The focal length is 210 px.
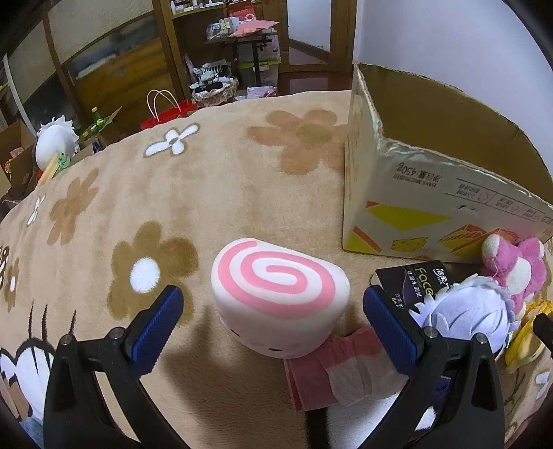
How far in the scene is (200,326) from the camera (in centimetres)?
14.6

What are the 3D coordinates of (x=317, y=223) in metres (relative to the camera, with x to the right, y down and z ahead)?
(0.038, -0.002, 0.186)

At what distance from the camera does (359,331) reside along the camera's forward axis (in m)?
0.13

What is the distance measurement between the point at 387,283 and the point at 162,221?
0.696 ft

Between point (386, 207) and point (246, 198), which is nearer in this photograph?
point (386, 207)

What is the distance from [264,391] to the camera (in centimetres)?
11.8

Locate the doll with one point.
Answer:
(463, 311)

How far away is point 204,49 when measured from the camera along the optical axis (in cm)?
94.0

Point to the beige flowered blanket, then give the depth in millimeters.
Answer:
(214, 193), 214 millimeters

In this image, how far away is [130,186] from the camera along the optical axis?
23.6 centimetres

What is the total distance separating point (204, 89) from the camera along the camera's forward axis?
93.4 cm

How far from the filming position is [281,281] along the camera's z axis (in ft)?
0.35

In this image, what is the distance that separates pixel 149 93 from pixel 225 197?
1232mm

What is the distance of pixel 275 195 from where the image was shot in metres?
0.21

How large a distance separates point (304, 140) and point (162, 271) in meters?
0.22

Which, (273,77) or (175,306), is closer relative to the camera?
(175,306)

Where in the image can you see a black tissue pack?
(411, 280)

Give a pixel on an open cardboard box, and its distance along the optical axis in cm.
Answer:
(431, 193), 8.9 cm

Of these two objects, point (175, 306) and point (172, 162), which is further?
point (172, 162)

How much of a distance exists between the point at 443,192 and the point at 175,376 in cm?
21.8

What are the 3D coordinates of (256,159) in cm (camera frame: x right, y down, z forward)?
(-1.9, -7.5, 23.5)
